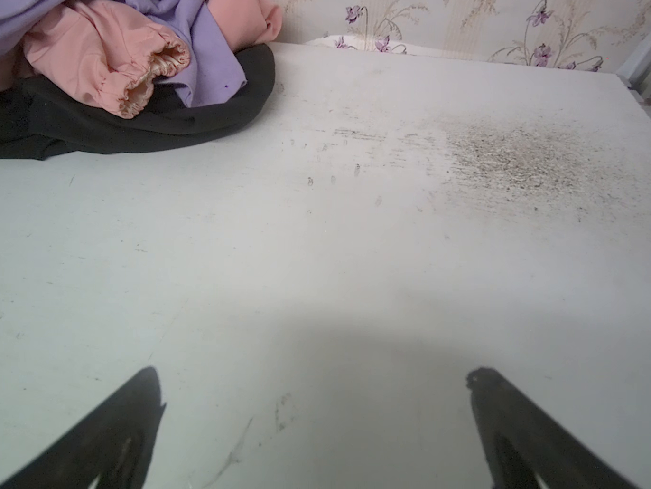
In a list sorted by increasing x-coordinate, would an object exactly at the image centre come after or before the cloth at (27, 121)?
after
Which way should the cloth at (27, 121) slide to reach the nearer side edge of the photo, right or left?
left
